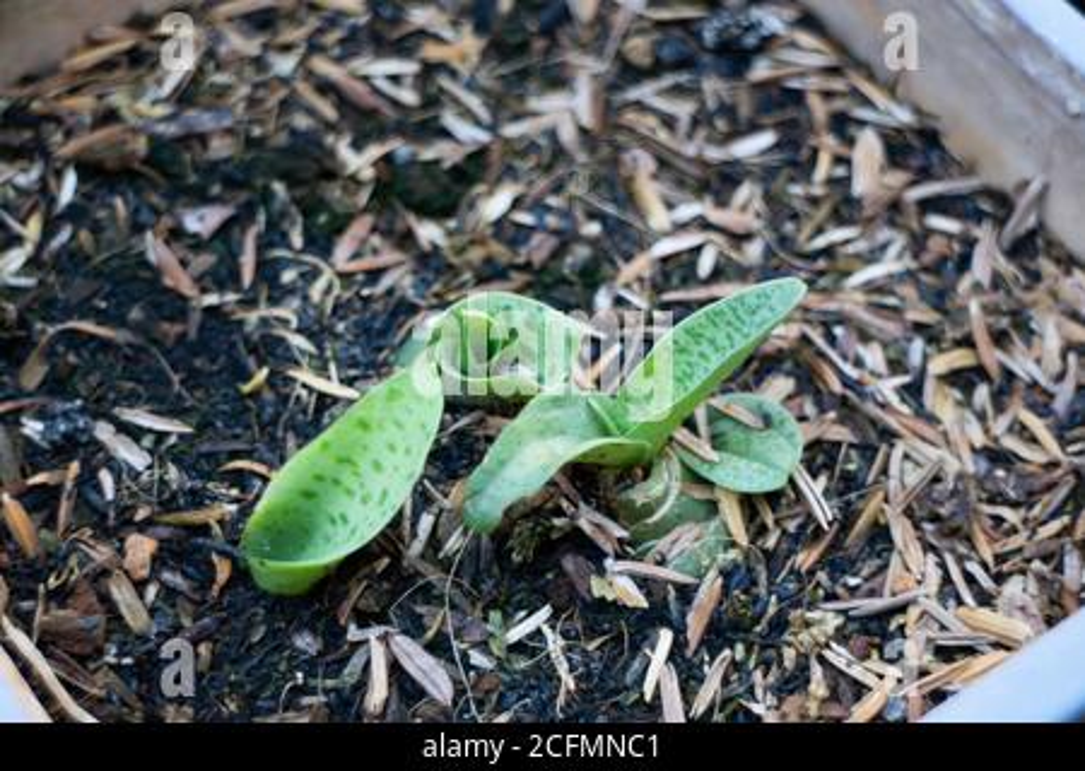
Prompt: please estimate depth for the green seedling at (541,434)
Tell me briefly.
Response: 29.2 centimeters.

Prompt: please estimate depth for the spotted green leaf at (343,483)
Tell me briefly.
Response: 28.3 centimeters.

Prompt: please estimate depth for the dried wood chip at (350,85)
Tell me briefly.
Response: 35.1 centimeters.

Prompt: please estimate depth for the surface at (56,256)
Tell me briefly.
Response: 32.8 centimeters.

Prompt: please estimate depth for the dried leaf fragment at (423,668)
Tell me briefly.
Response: 29.2 centimeters.

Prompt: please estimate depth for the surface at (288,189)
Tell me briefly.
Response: 33.8 centimeters.

